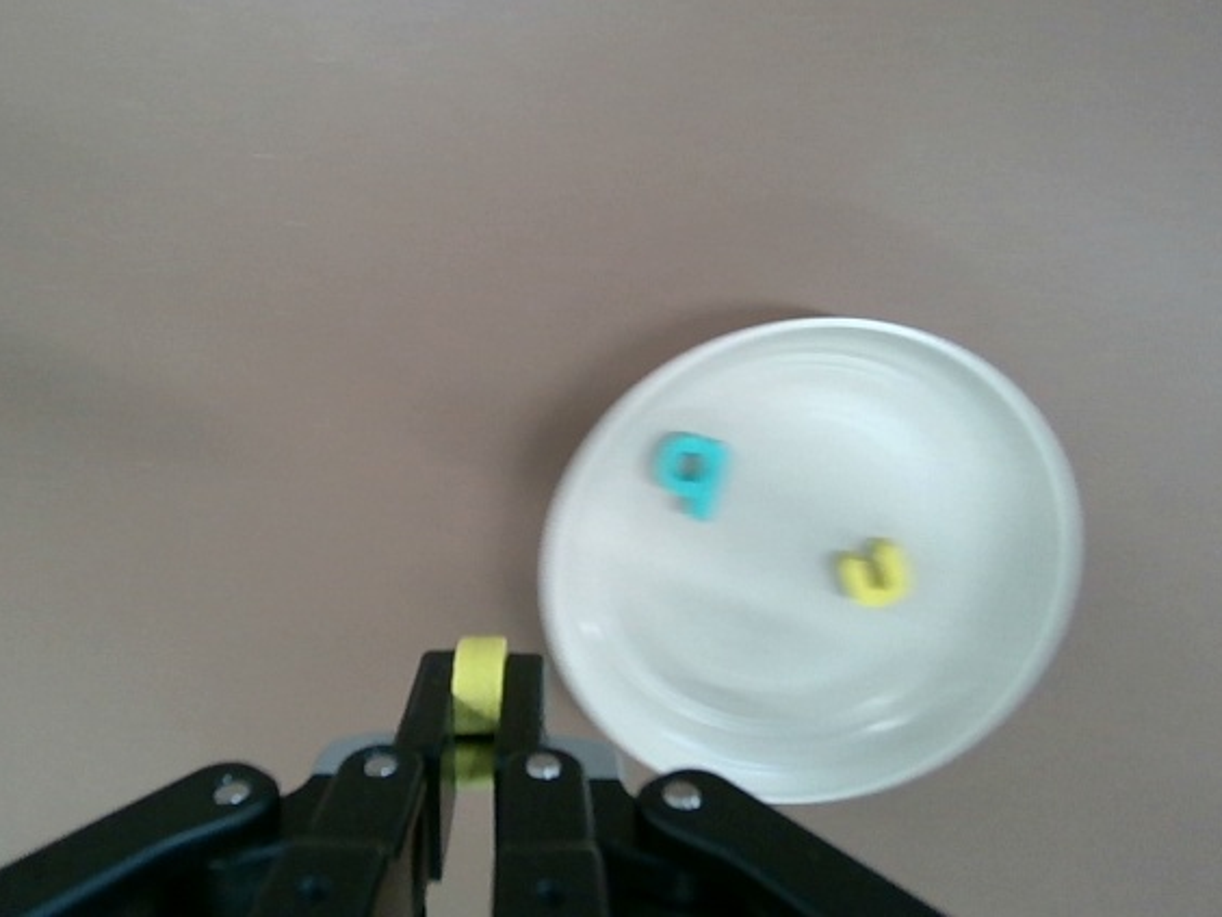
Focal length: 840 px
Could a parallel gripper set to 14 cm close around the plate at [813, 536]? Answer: no
